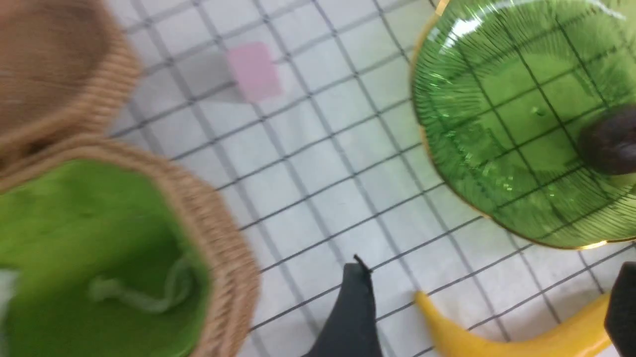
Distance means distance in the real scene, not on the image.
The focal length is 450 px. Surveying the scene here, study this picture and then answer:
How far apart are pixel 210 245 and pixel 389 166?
200mm

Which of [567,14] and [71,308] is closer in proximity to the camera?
[71,308]

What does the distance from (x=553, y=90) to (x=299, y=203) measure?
10.37 inches

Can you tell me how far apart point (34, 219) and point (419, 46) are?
0.34 metres

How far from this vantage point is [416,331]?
0.270ft

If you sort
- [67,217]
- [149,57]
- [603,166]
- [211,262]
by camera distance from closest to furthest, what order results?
[211,262], [67,217], [603,166], [149,57]

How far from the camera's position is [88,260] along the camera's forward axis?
383 mm

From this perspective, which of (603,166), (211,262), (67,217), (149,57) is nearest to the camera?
(211,262)

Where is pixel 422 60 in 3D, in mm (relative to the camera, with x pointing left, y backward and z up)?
(-92, -403, 111)

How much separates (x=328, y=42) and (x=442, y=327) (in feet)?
0.92

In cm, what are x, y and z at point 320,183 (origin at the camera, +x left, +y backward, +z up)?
(0.0, -41.9, 0.1)

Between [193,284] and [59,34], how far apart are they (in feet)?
0.81

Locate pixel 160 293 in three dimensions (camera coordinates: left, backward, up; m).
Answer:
(0.138, -0.388, -0.095)

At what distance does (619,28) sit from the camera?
1.311 ft

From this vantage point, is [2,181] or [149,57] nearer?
[2,181]

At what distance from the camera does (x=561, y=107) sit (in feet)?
1.39

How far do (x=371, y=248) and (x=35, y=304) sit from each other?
28.8 cm

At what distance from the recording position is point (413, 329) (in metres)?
0.08

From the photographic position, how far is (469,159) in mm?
421

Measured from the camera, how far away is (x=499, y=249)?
409mm

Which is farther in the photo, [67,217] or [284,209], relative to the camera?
[284,209]

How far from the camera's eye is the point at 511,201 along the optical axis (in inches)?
16.20

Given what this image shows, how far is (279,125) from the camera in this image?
16.84 inches
